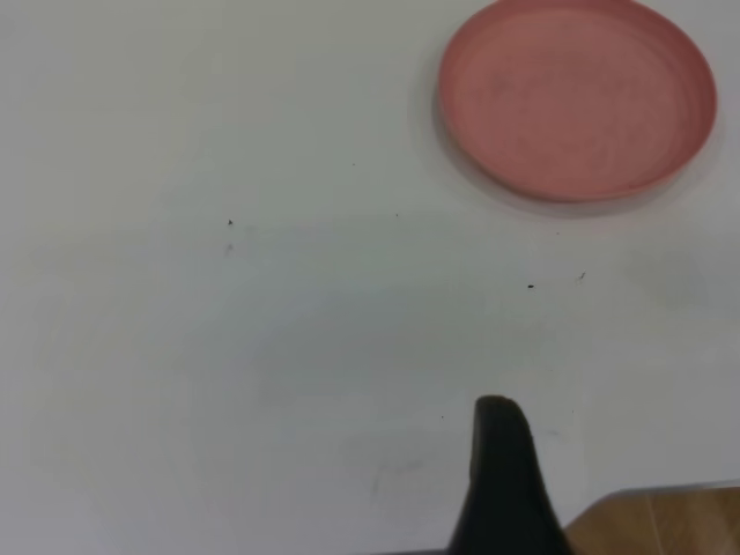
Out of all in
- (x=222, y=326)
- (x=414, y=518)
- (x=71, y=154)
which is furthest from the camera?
(x=71, y=154)

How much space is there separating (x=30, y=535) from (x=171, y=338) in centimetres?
13.4

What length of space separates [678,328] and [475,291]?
0.125 m

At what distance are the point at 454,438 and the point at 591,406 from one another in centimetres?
8.3

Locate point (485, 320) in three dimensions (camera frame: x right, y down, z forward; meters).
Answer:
(0.068, 0.022, 0.447)

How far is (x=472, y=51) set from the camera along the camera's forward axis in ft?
1.741

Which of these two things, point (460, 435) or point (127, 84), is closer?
point (460, 435)

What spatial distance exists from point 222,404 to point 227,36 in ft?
0.996

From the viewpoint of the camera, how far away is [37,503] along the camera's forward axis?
40.7 cm

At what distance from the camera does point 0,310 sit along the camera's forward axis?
465mm

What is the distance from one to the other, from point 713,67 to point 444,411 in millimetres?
338

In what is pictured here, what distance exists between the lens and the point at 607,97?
0.517 metres

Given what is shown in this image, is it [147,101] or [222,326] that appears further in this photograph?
[147,101]

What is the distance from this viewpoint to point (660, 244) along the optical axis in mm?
467

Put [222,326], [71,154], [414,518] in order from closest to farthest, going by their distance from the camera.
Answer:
[414,518] < [222,326] < [71,154]

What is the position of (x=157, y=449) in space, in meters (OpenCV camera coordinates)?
(-0.129, 0.096, 0.418)

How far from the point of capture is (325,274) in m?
0.467

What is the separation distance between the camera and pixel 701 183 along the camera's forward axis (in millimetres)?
487

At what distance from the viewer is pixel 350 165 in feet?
1.659

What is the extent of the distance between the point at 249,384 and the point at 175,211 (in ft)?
0.467

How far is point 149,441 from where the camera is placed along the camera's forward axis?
1.381ft

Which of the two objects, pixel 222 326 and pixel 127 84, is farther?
pixel 127 84

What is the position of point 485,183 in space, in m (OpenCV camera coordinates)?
(0.075, -0.072, 0.494)
